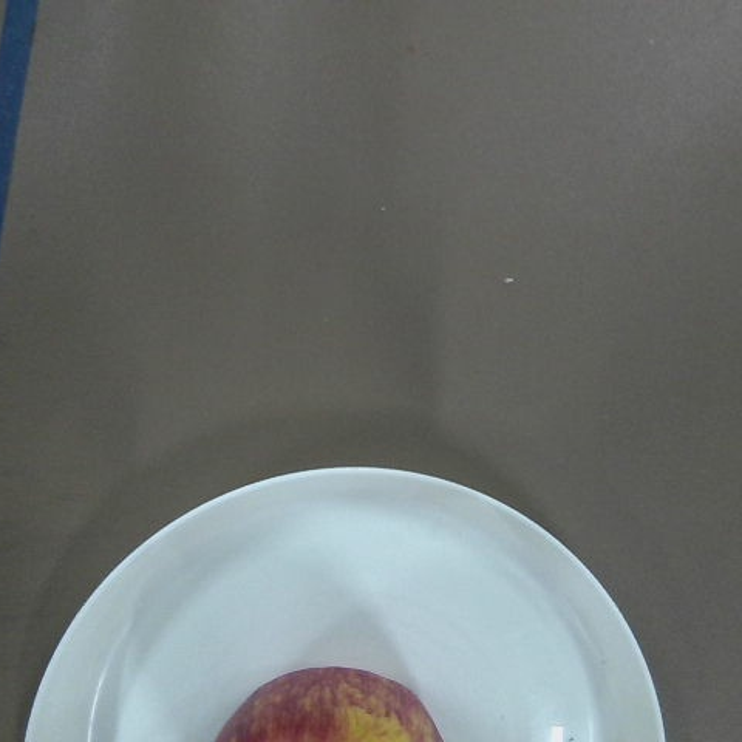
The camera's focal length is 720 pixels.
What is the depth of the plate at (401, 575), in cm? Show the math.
Actual span ≈ 15.0 cm
Edges: (84, 605), (614, 605)
Span in the image = 614 - 84 = 530 px
Distance from the camera = focal length × actual span / span in the image = 720 × 15.0 / 530 = 20.4 cm
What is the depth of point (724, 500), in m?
0.23
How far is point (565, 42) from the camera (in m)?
0.23
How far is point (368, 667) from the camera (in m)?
0.22
